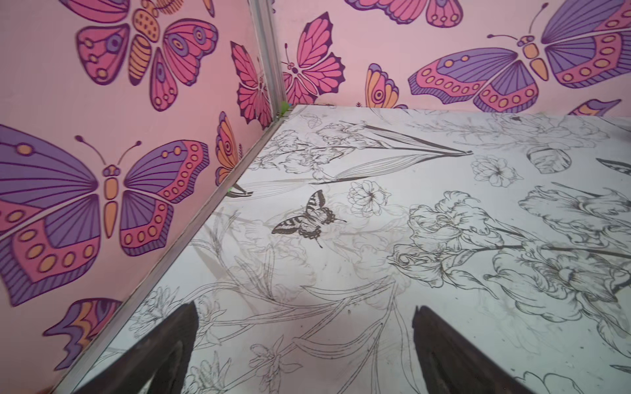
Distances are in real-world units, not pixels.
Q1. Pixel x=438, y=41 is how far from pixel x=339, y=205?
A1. Straight line: 34.9 cm.

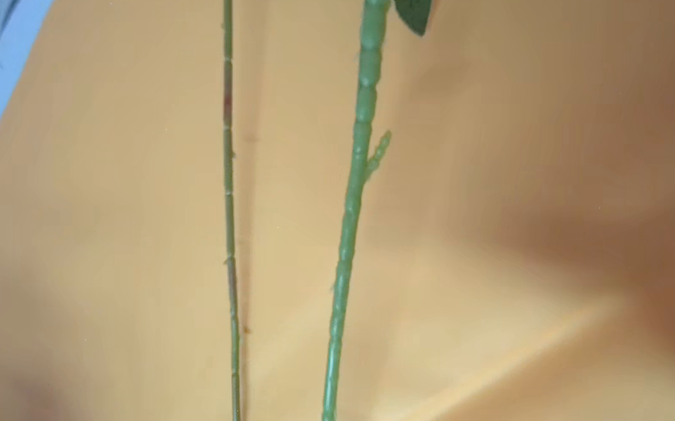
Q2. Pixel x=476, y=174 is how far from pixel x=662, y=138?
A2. Straight line: 5.5 cm.

